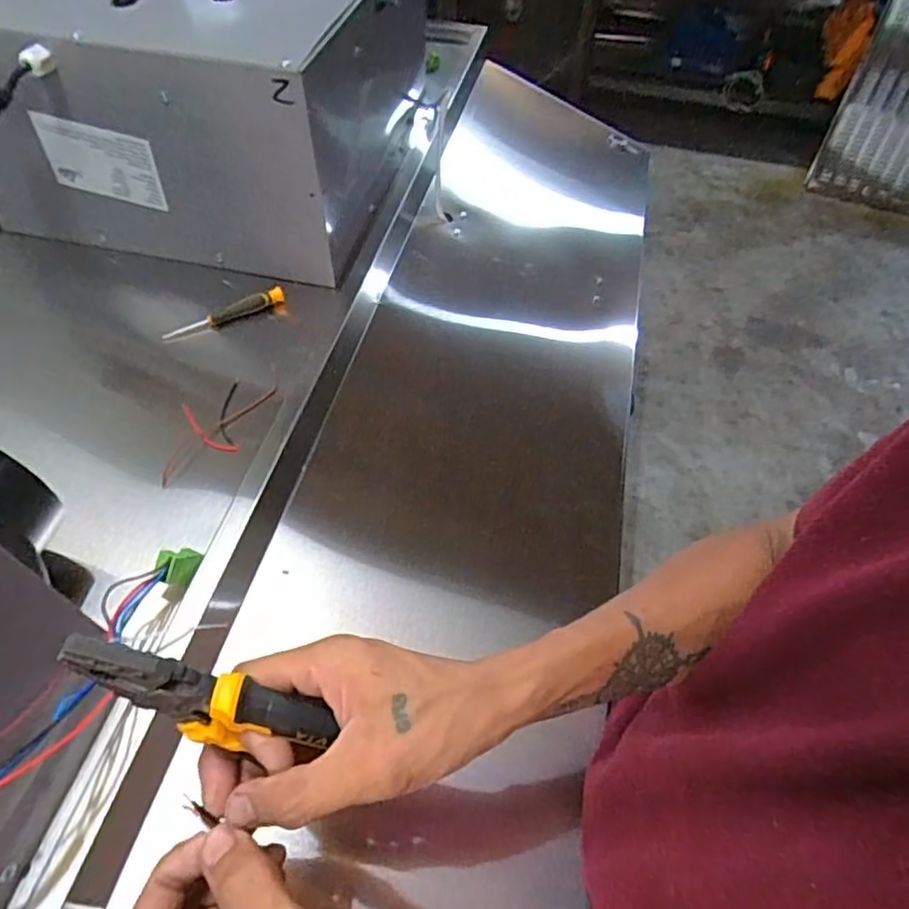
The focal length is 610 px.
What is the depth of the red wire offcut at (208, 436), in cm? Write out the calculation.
Edge pixels: (182, 408), (236, 452)
True size ≈ 6.2 cm
Apparent size = sqrt((236 - 182)^2 + (452 - 408)^2) = 70 px
Depth = focal length * true size / apparent size = 610 * 6.2 / 70 = 54.0 cm
